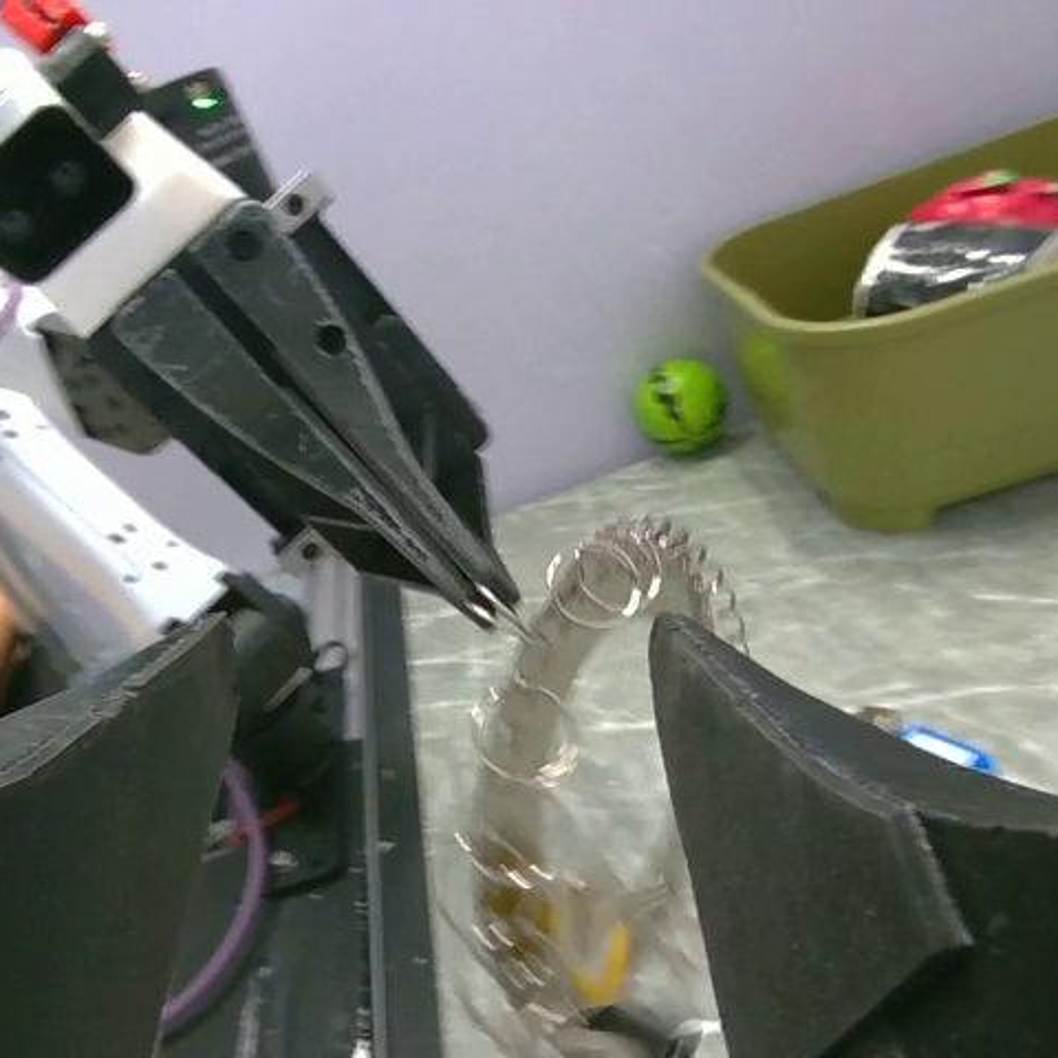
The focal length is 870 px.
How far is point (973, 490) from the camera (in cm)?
57.5
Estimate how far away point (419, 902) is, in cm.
48.2
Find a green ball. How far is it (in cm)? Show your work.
Position in the image: (682, 397)
Opposite edges: (682, 360), (682, 452)
Size in pixels = 452 - 360 = 92 px
Real size: about 8.1 cm
Depth = focal length * real size / size in pixels = 870 * 8.1 / 92 = 76.6 cm
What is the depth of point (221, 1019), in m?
0.455
